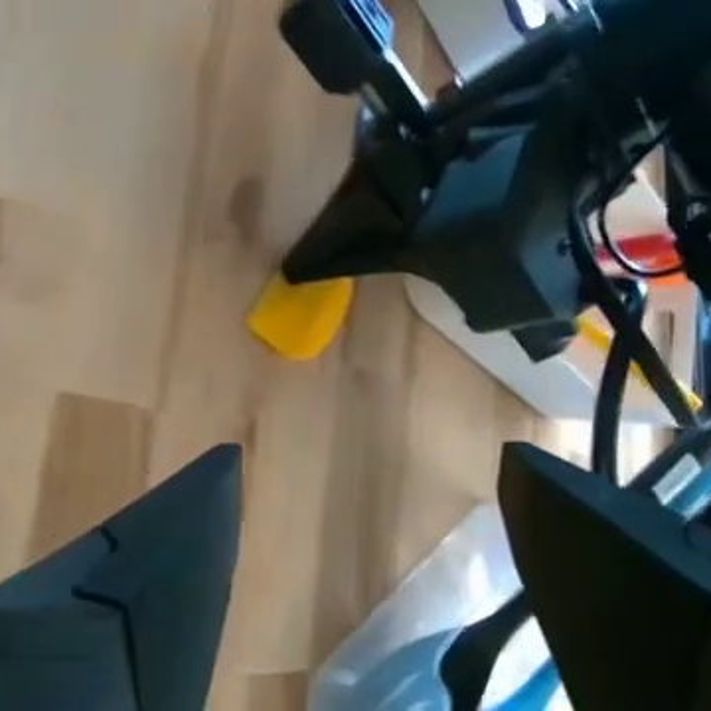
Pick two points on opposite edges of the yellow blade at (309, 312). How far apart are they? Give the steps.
True span: about 4.4 cm
Edges: (265, 284), (339, 331)
Span in the image = sqrt((339 - 265)^2 + (331 - 284)^2) = 88 px
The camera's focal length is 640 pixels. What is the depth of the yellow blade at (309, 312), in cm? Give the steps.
Depth = focal length * true span / span in the image = 640 * 4.4 / 88 = 32.0 cm
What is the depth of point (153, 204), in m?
0.265
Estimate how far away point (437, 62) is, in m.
0.411
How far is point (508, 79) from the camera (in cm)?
23.6
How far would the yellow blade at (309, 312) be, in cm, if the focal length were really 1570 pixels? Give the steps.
Depth = focal length * true span / span in the image = 1570 * 4.4 / 88 = 78.5 cm
